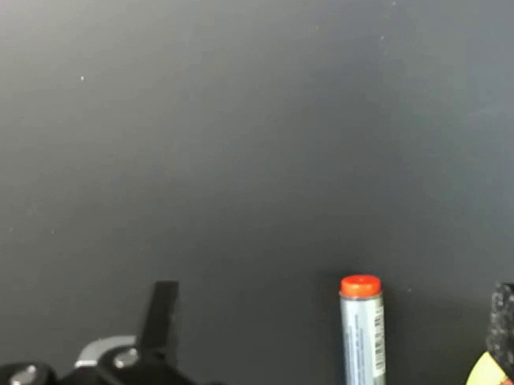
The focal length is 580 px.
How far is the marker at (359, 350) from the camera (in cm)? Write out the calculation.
Actual size: about 1.8 cm
Endpoints: (344, 352), (384, 349)
Size in the image = sqrt((384 - 344)^2 + (352 - 349)^2) = 40 px
Distance = focal length * actual size / size in the image = 580 * 1.8 / 40 = 26.1 cm
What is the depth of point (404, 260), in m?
0.271
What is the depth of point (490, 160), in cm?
25.9
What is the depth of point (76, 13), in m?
0.262
